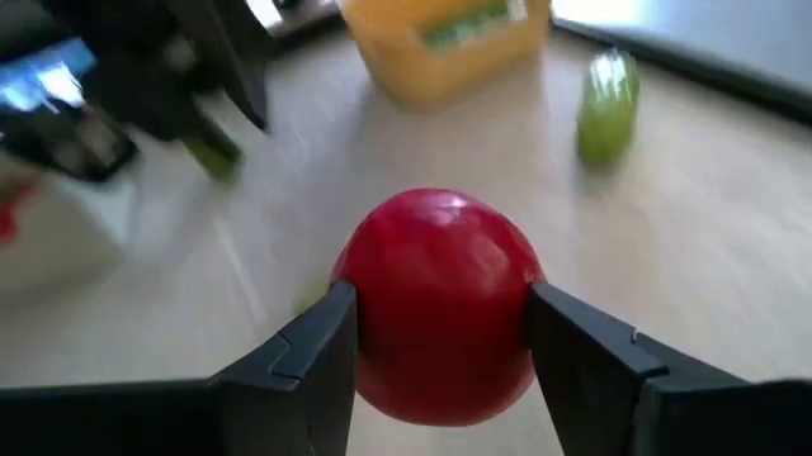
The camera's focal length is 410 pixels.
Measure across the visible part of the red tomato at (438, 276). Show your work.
Real size ~ 6.3 cm
Edge pixels: (421, 423), (448, 191)
Apparent size = sqrt((448 - 421)**2 + (423 - 191)**2) = 234 px
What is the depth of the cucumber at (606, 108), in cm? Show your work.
Real size ~ 3.8 cm
Edge pixels: (582, 103), (635, 114)
Apparent size = sqrt((635 - 582)**2 + (114 - 103)**2) = 54 px
Depth = focal length * real size / apparent size = 410 * 3.8 / 54 = 28.9 cm
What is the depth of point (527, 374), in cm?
10.9
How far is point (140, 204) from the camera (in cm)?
39.6
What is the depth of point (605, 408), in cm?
6.8
